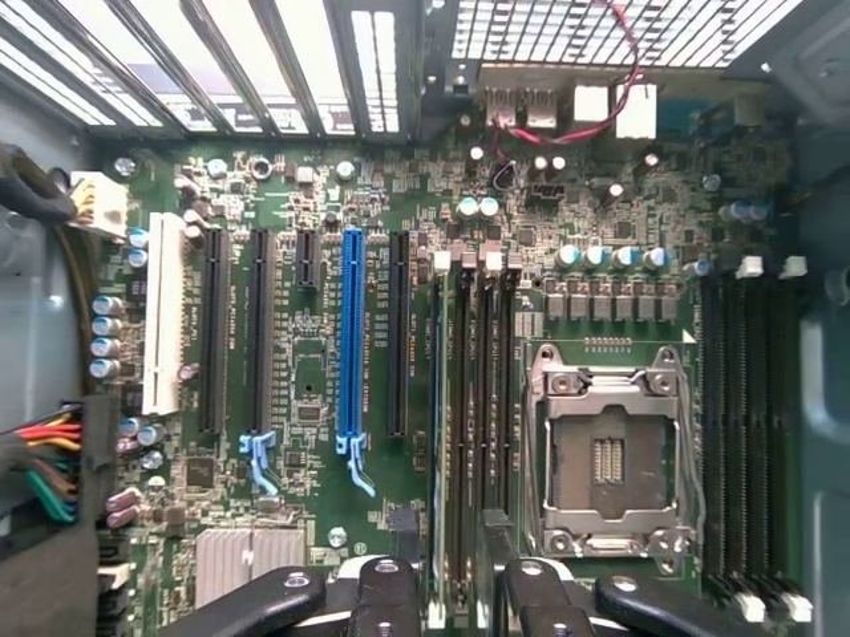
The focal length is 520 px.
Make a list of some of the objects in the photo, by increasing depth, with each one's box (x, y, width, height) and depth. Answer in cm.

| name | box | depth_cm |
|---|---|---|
| multicolored cable bundle | [0, 406, 82, 118] | 19.8 |
| red black wire | [493, 0, 148, 157] | 21.0 |
| silver metal heatsink | [195, 528, 110, 80] | 22.4 |
| green computer motherboard | [101, 129, 697, 507] | 24.2 |

